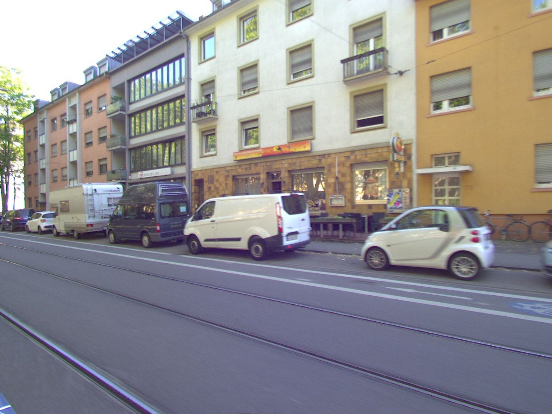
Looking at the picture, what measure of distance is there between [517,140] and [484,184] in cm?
174

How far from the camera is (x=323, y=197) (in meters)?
17.6

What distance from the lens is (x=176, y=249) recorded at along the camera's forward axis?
43.2 feet

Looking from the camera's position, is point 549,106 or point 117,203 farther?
point 117,203

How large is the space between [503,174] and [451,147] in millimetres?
1981

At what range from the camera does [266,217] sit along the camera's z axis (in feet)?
33.6

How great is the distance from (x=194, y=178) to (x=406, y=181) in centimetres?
1367

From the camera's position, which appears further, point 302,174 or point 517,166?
point 302,174

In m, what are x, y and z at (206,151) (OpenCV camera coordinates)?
(-4.73, -3.64, 22.96)

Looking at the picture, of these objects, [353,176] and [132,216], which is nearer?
[132,216]

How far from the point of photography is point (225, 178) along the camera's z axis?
21.2 metres

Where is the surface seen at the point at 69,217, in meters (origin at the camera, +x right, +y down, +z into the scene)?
(-11.54, 0.56, 18.38)

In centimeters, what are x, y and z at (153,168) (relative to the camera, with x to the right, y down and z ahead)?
(-946, -292, 2594)

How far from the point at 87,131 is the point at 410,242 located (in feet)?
110

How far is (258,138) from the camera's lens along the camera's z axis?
64.9 ft

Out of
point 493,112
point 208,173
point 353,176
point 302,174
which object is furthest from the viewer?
point 208,173

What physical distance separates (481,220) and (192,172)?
61.7 ft

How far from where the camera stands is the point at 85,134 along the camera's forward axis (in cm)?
3325

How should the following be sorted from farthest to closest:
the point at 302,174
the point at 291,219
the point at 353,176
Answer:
the point at 302,174
the point at 353,176
the point at 291,219

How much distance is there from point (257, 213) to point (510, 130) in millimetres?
9600

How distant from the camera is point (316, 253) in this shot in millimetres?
11239

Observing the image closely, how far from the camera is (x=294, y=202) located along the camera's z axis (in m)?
11.6

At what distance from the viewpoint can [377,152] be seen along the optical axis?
15645 mm
